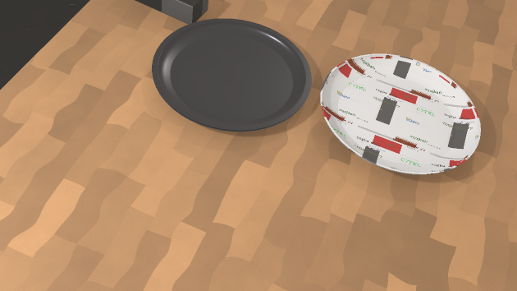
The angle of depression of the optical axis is 49 deg.
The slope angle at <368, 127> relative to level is 0 deg.
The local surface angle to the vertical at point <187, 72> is 90 deg.
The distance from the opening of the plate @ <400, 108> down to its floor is 10 millimetres.
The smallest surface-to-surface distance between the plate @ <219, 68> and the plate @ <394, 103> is 9 millimetres.
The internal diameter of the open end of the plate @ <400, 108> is 130 millimetres.
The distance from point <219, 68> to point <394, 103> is 150 millimetres.
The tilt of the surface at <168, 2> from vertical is 0 deg.
